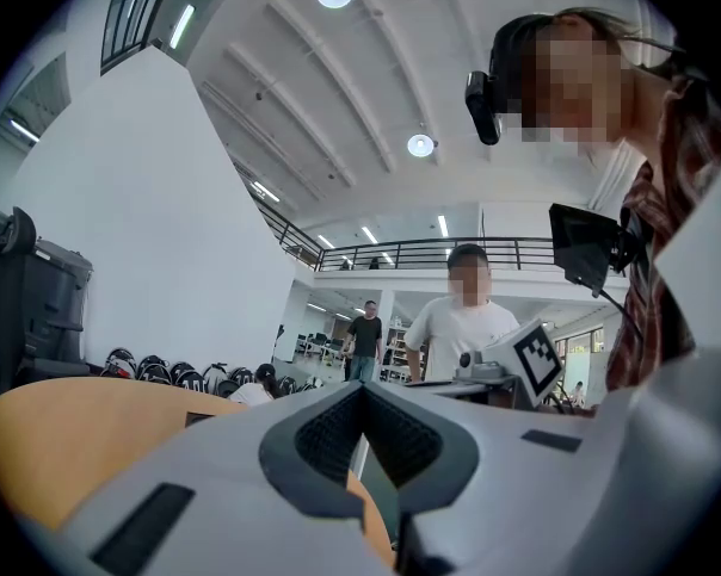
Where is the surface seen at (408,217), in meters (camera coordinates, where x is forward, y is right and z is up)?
(5.684, 1.604, 2.359)

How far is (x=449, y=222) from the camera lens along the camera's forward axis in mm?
5340

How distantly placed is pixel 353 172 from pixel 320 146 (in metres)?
1.39

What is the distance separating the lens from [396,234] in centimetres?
661.7

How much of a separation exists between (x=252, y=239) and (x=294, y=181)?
5.17 meters

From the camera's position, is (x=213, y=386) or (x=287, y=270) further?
(x=287, y=270)

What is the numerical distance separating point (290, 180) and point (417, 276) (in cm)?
601.9

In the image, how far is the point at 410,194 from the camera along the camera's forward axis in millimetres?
5014

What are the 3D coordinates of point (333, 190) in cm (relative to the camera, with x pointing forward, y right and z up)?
(635.5, -102.1, 373.4)

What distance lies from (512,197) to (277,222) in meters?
6.37

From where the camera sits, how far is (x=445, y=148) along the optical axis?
3.92 m

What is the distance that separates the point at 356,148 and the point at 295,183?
2831mm

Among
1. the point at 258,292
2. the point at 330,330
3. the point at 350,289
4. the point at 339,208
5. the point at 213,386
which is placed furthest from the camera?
the point at 330,330

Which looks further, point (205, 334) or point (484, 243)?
point (484, 243)

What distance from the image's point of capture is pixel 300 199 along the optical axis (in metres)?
7.00

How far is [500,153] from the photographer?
3.33 meters

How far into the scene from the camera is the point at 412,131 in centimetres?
389.1

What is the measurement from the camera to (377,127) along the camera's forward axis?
3990 millimetres

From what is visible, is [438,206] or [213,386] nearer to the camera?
[213,386]

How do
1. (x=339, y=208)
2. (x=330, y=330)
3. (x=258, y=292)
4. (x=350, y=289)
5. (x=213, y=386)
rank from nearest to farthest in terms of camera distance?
(x=213, y=386) → (x=258, y=292) → (x=350, y=289) → (x=339, y=208) → (x=330, y=330)

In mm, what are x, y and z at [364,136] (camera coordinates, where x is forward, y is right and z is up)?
(4314, 112, 4363)

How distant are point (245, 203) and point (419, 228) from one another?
5.38 m

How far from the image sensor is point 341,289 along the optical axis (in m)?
4.88
